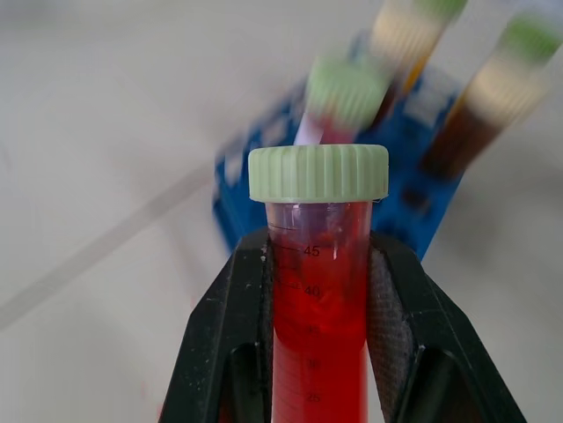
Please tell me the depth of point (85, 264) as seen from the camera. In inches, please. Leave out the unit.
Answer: 7.3
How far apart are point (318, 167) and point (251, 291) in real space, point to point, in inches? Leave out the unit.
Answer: 1.2
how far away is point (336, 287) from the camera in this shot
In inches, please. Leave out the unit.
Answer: 3.3
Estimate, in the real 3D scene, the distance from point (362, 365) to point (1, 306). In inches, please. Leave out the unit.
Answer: 7.0
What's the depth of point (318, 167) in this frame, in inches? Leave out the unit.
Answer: 3.1
